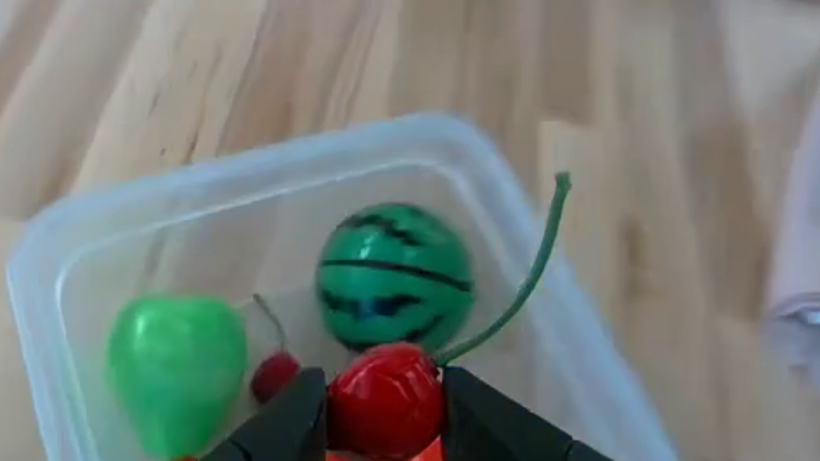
<question>How wide does the hand have to open to take the green fruit, in m?</question>
<answer>0.047</answer>
<question>Can you estimate how far the striped melon ball @ x=392, y=279 is from the small red cherry @ x=385, y=404, in m?</question>
<answer>0.098</answer>
<question>Quick one: the small red cherry or the green fruit, which is farther out from the camera?</question>
<answer>green fruit</answer>
